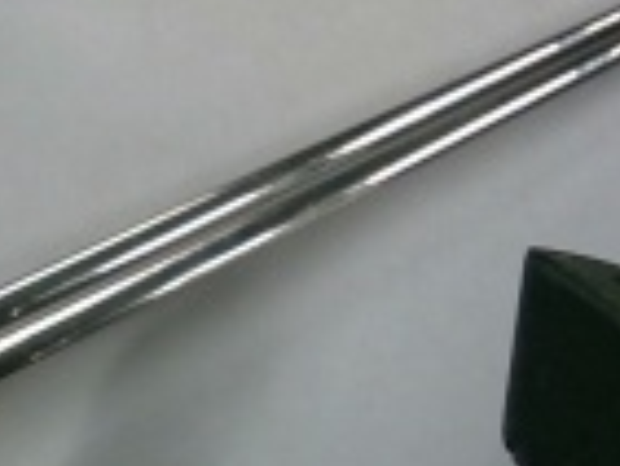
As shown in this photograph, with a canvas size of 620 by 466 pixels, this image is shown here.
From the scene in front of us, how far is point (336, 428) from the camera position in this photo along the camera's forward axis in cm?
15.9

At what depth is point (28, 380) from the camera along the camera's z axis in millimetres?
154

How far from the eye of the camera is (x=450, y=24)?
0.580ft

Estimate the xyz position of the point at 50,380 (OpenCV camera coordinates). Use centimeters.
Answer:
(-4.3, 2.5, 15.4)

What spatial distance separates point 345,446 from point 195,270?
0.038m

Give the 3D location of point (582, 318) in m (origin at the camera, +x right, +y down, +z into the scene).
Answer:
(0.021, 0.007, 0.082)

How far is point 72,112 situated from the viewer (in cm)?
16.5

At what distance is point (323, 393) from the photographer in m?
0.160

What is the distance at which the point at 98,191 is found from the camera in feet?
0.533

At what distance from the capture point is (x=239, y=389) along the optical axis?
15.8 cm

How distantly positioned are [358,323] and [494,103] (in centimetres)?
4.6

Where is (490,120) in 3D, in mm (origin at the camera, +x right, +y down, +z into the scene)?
(30, -19, 173)

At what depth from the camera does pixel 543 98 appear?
0.176 metres

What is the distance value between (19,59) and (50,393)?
60mm

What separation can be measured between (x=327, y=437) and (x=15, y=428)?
5.1cm

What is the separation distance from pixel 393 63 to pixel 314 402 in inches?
2.40

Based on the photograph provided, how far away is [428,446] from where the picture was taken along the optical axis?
16.0cm
